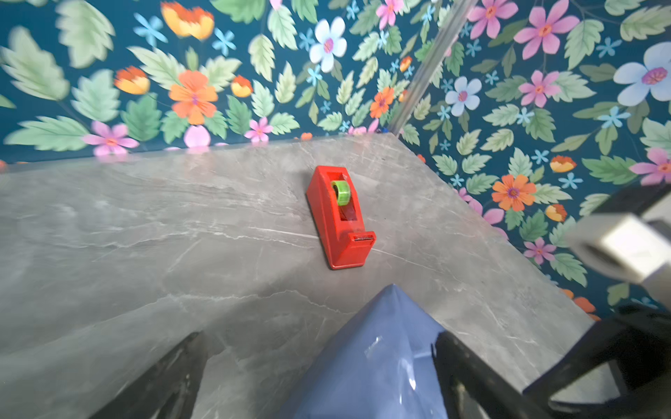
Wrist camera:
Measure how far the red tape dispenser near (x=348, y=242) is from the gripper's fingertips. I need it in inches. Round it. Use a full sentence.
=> The gap between the jaw tips and the red tape dispenser near (x=348, y=242) is about 9 in.
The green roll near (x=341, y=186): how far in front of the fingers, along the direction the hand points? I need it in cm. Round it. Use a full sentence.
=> The forward distance from the fingertips along the gripper's pointing direction to the green roll near (x=341, y=186) is 28 cm.
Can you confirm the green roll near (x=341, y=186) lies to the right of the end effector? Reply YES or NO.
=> YES
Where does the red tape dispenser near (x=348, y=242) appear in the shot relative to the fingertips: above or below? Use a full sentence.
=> The red tape dispenser near (x=348, y=242) appears above the fingertips in the shot.
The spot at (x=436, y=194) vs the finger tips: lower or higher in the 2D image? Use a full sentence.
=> The spot at (x=436, y=194) is higher in the 2D image.
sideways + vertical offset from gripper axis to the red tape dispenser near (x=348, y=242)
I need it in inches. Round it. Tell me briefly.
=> It's 2 in right and 4 in down.
